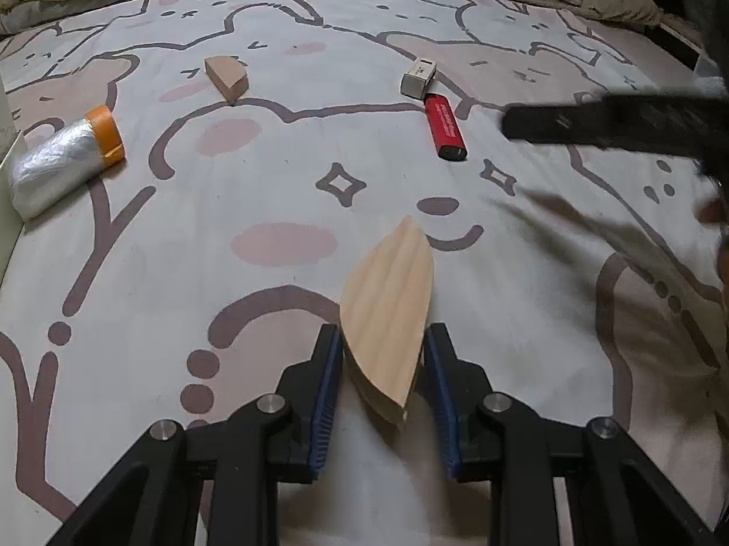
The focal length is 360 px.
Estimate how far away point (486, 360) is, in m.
0.138
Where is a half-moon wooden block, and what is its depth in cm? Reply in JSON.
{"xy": [385, 300], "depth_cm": 11.8}
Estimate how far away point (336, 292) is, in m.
0.153
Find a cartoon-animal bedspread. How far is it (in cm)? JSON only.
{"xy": [166, 292], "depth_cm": 14.0}
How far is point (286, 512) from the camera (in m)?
0.092
